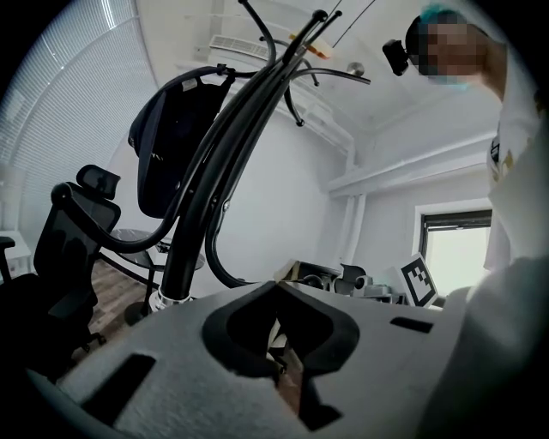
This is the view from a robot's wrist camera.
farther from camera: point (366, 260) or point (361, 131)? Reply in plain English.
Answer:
Point (361, 131) is the more distant one.
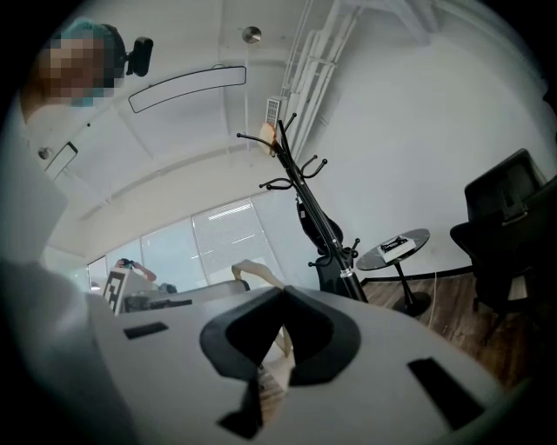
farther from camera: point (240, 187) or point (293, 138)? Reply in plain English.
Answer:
Point (240, 187) is the more distant one.
